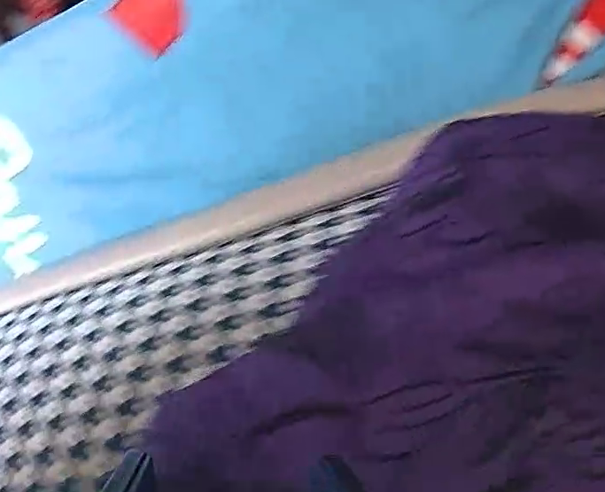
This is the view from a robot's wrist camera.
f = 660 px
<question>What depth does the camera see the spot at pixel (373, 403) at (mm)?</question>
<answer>191 mm</answer>
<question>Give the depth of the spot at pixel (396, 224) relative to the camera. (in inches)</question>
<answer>9.5 in</answer>
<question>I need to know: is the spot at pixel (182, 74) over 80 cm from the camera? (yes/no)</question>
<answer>no</answer>
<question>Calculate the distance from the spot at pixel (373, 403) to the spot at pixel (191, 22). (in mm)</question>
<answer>294 mm</answer>
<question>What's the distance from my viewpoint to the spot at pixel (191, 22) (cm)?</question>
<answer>39.8 cm</answer>
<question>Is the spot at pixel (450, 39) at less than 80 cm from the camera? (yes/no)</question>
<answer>yes</answer>
